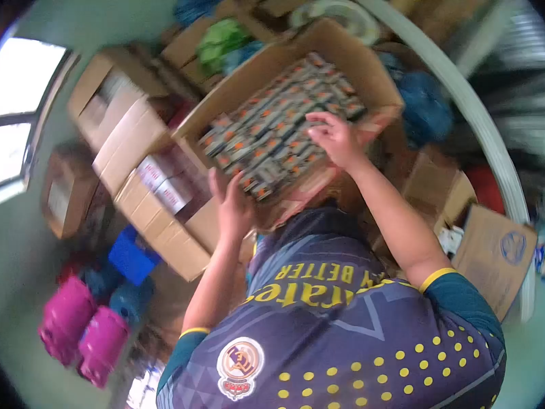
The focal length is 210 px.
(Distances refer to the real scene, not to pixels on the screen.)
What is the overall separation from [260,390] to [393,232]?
354mm

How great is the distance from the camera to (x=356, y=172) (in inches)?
15.17

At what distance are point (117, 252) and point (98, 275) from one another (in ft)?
1.56

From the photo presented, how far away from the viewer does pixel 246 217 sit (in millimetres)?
498

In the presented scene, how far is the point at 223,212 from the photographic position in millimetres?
488

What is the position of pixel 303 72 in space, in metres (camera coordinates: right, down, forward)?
(0.105, -0.467, 0.629)

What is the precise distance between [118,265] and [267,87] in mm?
1455

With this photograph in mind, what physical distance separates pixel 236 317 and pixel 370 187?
1.072ft

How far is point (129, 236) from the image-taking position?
1044mm

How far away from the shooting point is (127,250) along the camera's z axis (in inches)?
42.43

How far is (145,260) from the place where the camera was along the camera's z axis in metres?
1.05

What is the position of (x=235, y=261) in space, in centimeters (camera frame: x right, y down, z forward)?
(-8.7, 13.3, 47.5)

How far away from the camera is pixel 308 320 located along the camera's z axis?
8.28 inches

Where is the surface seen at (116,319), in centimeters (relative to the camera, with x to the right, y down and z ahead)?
(-121.2, 86.6, 109.0)

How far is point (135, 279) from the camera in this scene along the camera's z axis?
1.10m

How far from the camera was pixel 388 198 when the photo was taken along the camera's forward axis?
361mm

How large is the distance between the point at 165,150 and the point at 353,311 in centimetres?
66.7

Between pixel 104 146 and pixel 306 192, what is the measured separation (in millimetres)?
718
